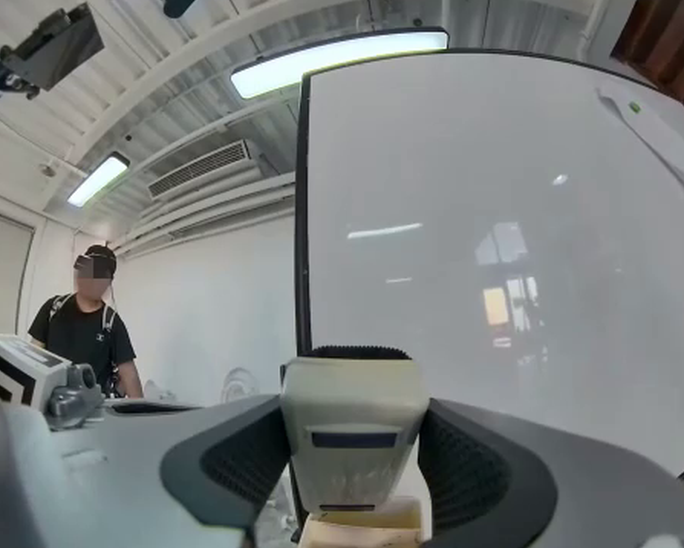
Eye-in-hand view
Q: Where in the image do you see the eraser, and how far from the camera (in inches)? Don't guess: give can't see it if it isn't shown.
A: (354,418), 2.8 inches
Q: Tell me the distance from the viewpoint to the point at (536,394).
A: Approximately 7.6 inches.
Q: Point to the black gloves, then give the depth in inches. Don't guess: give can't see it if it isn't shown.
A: can't see it
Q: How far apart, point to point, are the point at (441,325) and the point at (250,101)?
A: Best guess: 84.3 inches.
